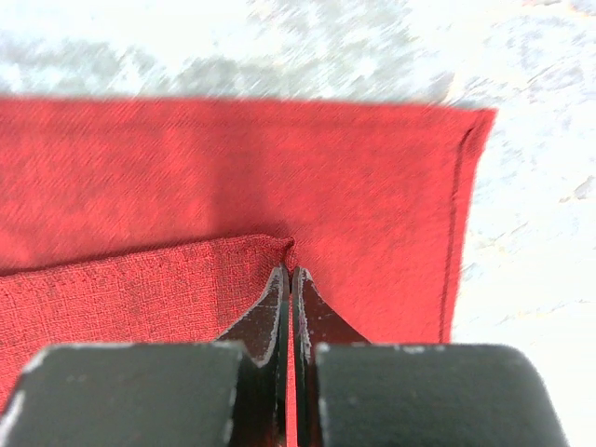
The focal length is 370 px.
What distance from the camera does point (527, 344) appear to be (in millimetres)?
251

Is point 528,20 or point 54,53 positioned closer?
point 54,53

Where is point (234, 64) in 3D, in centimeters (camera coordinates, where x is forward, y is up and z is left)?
(13.8, 6.1, 2.4)

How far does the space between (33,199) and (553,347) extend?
32.8 centimetres

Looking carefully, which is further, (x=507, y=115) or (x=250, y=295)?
(x=507, y=115)

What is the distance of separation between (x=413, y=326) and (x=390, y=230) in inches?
2.46

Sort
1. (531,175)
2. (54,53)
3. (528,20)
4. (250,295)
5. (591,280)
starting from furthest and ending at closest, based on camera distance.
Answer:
(591,280), (531,175), (528,20), (250,295), (54,53)

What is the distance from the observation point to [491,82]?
0.604 ft

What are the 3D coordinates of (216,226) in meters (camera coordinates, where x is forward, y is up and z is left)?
(0.151, -0.001, 0.033)

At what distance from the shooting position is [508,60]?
0.18 metres

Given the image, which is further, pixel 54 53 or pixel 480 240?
pixel 480 240

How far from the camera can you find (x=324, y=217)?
0.553ft

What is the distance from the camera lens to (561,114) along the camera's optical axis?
207 millimetres

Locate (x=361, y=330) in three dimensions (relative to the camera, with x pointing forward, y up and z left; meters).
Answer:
(0.193, -0.056, -0.035)

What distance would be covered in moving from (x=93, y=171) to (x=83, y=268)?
0.04m

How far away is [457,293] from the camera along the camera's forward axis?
8.39 inches

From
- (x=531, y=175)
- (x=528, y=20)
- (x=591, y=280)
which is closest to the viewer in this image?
(x=528, y=20)

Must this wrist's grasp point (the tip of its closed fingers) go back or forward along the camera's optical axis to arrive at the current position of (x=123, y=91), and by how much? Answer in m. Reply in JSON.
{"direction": "back", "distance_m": 0.022}

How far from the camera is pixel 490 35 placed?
0.580 ft

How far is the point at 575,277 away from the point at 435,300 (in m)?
0.12

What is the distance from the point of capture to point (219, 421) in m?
0.03

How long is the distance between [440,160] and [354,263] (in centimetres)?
6.8

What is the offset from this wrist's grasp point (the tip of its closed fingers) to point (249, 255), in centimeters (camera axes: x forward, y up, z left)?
(0.9, 0.7, 1.8)

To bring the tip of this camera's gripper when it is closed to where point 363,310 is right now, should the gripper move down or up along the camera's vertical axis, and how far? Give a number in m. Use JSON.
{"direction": "down", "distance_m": 0.024}

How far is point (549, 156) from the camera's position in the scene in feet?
0.70

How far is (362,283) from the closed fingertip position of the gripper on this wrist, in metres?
0.05

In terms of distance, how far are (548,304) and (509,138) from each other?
5.06 inches
